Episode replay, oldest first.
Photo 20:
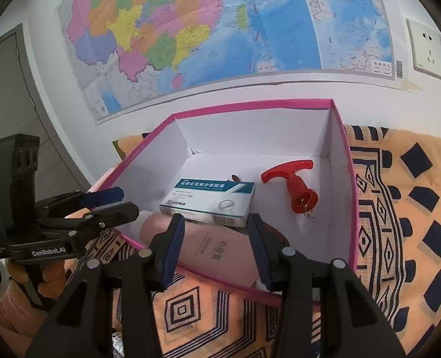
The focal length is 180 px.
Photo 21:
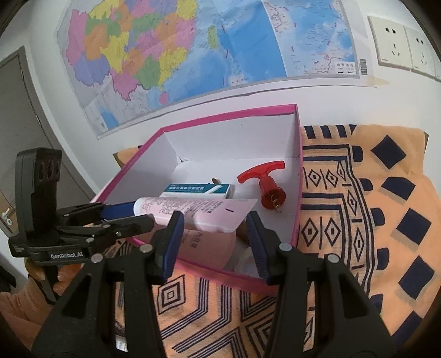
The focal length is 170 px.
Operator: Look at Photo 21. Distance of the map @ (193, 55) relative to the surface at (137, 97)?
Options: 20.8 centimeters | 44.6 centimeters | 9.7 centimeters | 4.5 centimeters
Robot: 20.8 centimeters
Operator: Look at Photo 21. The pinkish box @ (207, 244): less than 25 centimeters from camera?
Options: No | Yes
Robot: Yes
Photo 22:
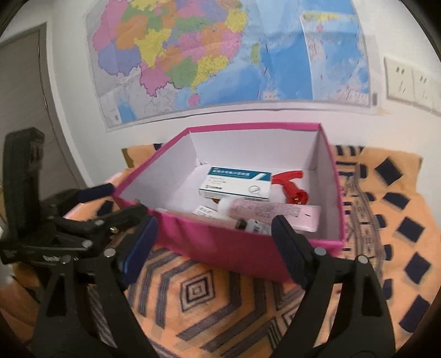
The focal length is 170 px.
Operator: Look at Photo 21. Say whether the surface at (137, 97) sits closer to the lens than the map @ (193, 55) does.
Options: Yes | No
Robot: No
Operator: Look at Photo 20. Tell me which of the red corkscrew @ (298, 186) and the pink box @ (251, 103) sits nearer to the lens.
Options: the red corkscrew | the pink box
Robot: the red corkscrew
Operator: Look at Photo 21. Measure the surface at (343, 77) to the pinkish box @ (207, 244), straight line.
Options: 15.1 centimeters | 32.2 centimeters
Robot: 32.2 centimeters
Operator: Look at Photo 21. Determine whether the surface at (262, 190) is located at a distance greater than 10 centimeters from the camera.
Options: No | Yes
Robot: Yes
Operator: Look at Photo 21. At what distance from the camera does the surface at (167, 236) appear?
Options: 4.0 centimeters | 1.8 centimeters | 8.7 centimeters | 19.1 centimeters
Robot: 8.7 centimeters
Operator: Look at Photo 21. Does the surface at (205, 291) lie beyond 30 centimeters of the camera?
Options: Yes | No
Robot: No
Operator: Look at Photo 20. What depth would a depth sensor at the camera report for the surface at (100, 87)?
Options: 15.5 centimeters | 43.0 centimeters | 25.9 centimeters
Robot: 43.0 centimeters
